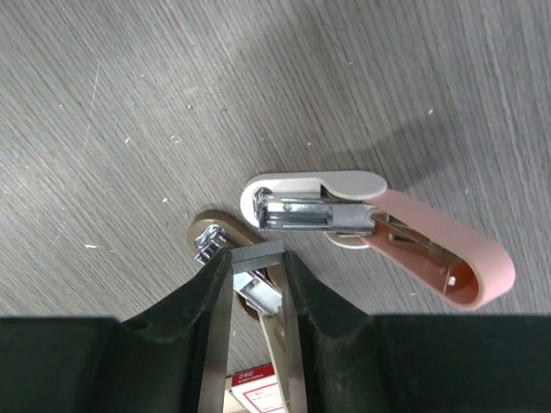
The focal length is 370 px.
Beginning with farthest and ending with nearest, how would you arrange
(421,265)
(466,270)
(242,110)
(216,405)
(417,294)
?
(417,294), (242,110), (421,265), (466,270), (216,405)

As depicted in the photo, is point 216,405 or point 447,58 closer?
point 216,405

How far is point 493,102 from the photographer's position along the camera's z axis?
0.507ft

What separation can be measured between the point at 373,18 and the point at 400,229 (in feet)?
0.273

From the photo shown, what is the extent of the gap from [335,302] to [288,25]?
0.110 m

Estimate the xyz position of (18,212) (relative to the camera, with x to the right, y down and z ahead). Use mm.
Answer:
(-142, 4, 195)

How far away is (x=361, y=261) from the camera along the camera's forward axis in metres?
0.198

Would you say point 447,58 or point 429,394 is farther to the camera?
point 447,58

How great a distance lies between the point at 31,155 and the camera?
0.177 metres

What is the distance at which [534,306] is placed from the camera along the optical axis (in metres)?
0.206

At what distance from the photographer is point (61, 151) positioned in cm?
17.6

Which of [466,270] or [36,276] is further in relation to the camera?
[36,276]

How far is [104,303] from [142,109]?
0.427 feet

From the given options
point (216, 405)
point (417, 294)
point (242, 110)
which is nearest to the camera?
point (216, 405)

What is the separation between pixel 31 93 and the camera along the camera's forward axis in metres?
0.162

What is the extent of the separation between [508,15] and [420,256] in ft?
0.315

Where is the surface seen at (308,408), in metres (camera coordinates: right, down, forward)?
(0.006, 0.038, 0.068)

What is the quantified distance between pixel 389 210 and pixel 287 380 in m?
0.090

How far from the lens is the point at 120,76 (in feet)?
0.514

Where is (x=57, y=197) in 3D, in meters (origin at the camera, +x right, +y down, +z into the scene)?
(-0.116, -0.005, 0.188)

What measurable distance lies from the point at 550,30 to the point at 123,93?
0.173 metres

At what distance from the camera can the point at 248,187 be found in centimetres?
17.1

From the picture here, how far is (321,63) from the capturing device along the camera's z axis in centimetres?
15.1
